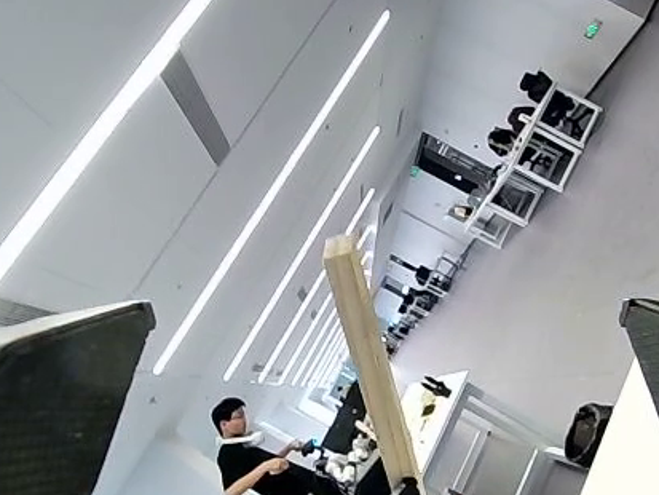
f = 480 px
**how far is the surface at (x=35, y=371) from the surface at (x=640, y=449) in real life
Answer in centimeters. Round it. Reply in plain English.**
The distance separating the surface at (x=640, y=449) and the surface at (x=35, y=371) is roughly 70 centimetres.

**how far is the surface at (x=48, y=451) from the surface at (x=45, y=11) in real life
Answer in centimeters. Round it. Reply in plain English.**
The distance separating the surface at (x=45, y=11) and the surface at (x=48, y=451) is roughly 229 centimetres.

**how far is the surface at (x=138, y=323) from the surface at (x=15, y=454) in real life
Answer in centimeters. Round it. Reply in plain English.**
The distance separating the surface at (x=15, y=454) and the surface at (x=138, y=323) is roughly 3 centimetres.

**What is the distance between the camera and the surface at (x=640, y=449)? Answer in centimeters. Round it. Reply in plain English.**
The depth of the surface at (x=640, y=449) is 56 centimetres.

**Depth to the surface at (x=23, y=3), please. Answer in centimeters. Round it. Reply in plain English.**
In camera coordinates, the surface at (x=23, y=3) has a depth of 188 centimetres.

**I need to know if the surface at (x=138, y=323) is closer than 20 centimetres to the camera. Return a boolean.**
true

**How far away does the surface at (x=15, y=454) sit from the point where this was shot? Answer in centimeters. Round it. Reply in plain English.**
The surface at (x=15, y=454) lies at roughly 7 centimetres from the camera.

**From where this photo was taken, how far away is the surface at (x=45, y=11)? Answer in centimeters. Round it. Reply in plain English.**
The camera is separated from the surface at (x=45, y=11) by 195 centimetres.

